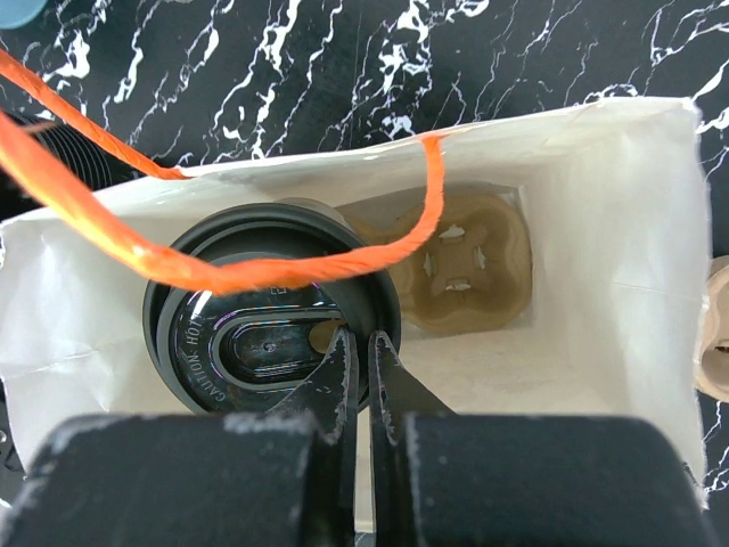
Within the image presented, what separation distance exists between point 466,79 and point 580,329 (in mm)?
236

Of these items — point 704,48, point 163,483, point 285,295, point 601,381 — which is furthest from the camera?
point 704,48

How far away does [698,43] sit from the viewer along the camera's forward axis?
343 mm

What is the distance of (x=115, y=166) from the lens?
1.132 feet

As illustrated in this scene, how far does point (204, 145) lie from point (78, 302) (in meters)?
0.266

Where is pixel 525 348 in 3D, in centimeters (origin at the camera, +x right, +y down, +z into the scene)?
(10.2, 4.5, 28.9)

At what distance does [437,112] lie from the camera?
0.374 metres

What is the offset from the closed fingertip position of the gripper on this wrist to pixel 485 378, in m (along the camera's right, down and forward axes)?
(0.070, 0.039, 0.109)

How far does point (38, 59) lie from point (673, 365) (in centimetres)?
54.0

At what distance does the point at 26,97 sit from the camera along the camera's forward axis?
1.369ft

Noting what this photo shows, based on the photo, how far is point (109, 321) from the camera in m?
0.188

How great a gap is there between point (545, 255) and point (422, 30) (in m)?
0.215

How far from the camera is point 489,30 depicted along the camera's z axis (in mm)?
360

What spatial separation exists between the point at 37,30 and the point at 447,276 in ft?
1.436

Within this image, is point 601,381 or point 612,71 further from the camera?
point 612,71

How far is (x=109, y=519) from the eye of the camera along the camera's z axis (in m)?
0.030

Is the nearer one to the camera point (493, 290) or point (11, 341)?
point (11, 341)

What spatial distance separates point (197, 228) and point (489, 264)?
0.281m

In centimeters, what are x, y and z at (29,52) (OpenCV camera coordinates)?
(-31.7, -21.0, 41.2)

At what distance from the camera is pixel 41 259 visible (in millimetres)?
158

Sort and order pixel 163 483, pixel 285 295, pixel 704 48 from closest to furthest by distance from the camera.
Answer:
pixel 163 483 < pixel 285 295 < pixel 704 48

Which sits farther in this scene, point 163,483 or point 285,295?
point 285,295

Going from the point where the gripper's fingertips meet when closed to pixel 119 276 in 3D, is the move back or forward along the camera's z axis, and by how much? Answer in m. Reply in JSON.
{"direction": "forward", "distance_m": 0.042}

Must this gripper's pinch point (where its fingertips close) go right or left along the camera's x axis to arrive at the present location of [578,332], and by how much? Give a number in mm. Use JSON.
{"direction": "right", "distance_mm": 113}

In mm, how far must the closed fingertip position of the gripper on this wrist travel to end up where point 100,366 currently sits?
116

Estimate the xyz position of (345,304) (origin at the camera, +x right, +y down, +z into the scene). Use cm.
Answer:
(-0.7, 0.8, 13.9)

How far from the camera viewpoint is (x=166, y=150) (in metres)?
0.408
